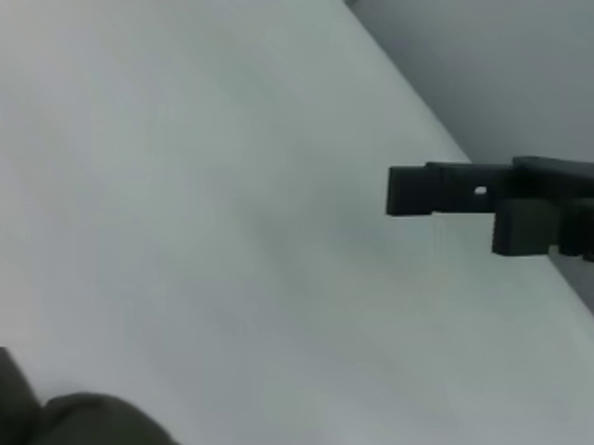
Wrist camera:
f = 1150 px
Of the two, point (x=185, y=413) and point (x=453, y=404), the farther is point (x=453, y=404).
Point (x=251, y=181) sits 22.1 in from the camera.
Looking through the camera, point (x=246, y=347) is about 19.1 in away.
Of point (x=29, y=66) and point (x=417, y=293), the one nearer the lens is point (x=29, y=66).
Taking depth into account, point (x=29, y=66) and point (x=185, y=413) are 6.5 in apart.
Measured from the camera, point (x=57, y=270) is 17.1 in away.
